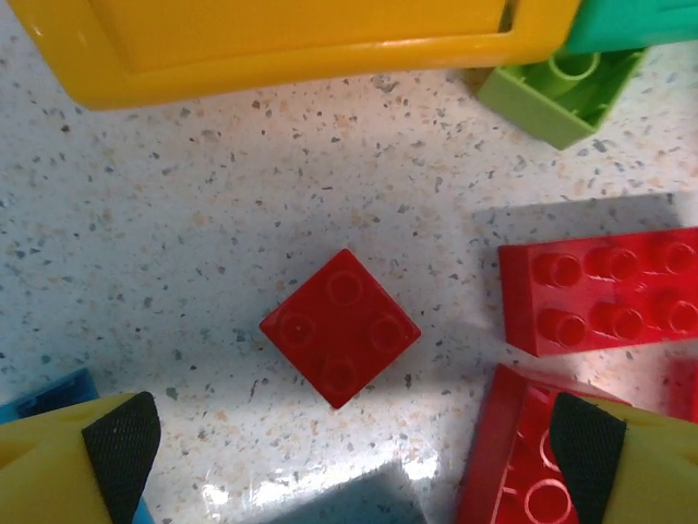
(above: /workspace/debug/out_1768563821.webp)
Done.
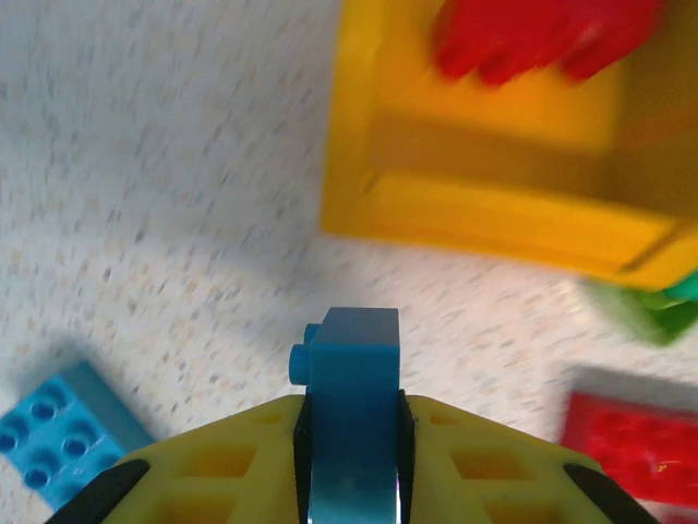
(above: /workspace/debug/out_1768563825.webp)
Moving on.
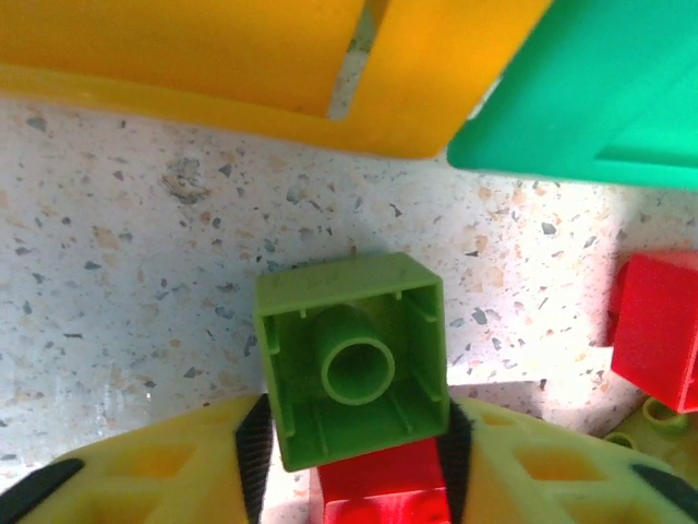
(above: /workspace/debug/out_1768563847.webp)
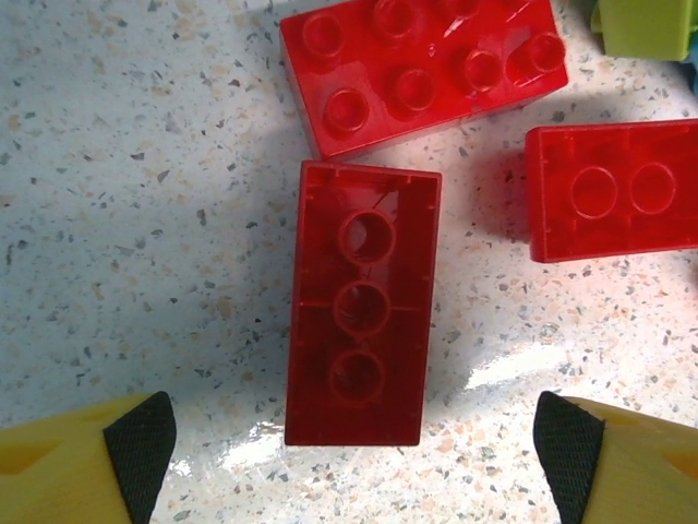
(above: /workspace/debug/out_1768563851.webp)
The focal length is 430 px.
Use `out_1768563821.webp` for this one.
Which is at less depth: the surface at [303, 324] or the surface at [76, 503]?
The surface at [76, 503]

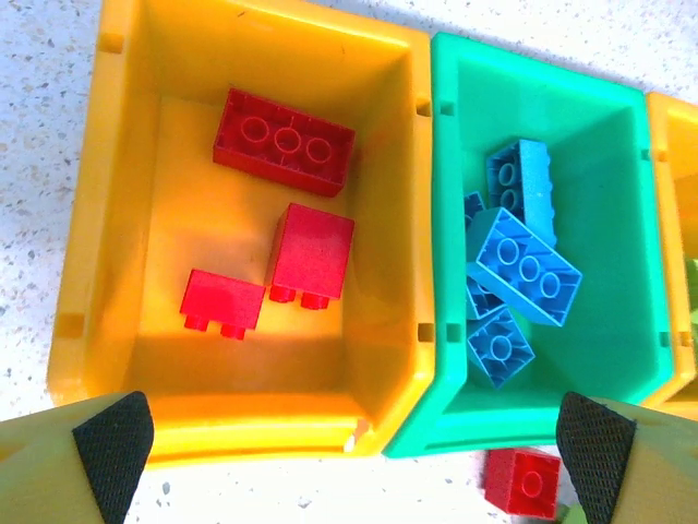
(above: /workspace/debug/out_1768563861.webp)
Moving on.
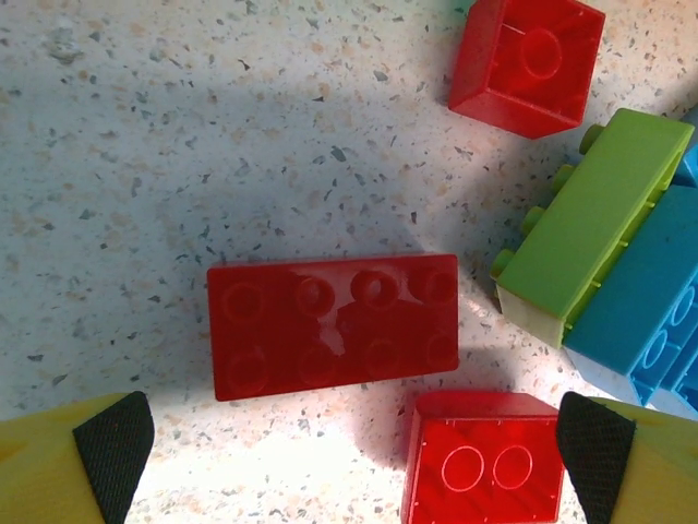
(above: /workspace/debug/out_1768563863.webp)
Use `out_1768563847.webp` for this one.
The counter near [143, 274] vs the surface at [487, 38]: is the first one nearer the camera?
No

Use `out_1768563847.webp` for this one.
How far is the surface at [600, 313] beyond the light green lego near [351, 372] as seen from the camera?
1.1 inches

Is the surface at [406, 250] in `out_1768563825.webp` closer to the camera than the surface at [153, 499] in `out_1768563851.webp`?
No

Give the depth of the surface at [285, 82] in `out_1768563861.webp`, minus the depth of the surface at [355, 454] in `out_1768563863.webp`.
2.6 inches

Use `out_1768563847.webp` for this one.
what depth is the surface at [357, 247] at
3.6 inches

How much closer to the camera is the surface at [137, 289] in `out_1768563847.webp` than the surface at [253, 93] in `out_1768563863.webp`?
1.2 inches

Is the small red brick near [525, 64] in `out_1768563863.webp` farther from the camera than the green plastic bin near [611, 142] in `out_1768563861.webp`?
No

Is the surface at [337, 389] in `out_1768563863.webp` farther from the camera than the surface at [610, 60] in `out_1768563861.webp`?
No

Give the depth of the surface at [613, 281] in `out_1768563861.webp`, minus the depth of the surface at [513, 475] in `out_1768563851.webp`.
3.2 inches

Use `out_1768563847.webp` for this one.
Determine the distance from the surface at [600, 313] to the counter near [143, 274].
4.3 inches

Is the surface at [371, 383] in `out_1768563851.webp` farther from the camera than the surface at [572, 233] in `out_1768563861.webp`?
No

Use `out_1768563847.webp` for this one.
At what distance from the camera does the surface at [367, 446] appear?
3.1 inches

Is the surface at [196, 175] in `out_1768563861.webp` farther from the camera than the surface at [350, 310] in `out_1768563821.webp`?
Yes

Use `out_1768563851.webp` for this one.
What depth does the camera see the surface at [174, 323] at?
4.4 inches

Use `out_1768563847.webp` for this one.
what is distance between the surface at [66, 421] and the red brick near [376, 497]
2.6 inches

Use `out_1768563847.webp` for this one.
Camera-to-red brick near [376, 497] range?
3.4 inches

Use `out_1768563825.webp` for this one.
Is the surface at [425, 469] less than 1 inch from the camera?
No

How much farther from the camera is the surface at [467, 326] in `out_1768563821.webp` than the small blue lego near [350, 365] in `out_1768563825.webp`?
1.9 inches

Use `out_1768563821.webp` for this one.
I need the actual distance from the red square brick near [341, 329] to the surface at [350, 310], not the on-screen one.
0.2 inches

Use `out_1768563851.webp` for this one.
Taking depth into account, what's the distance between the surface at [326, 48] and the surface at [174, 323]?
3.1 inches

